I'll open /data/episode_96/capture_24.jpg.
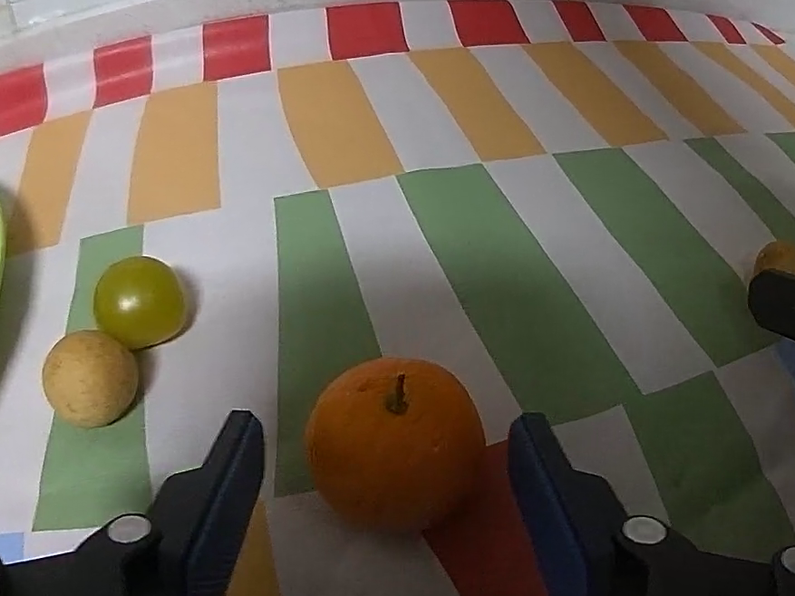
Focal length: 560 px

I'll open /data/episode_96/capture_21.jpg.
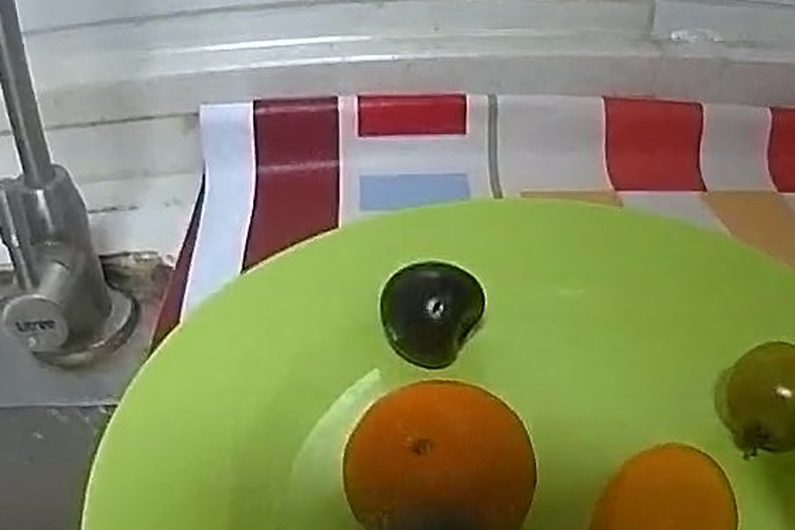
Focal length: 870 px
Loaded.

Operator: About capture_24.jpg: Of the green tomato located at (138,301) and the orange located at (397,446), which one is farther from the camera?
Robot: the green tomato
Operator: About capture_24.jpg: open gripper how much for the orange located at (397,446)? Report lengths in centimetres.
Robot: 3.9 centimetres
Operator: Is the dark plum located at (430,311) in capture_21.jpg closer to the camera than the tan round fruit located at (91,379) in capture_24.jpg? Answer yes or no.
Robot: no
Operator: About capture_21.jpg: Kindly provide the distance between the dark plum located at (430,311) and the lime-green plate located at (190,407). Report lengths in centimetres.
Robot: 6.7 centimetres
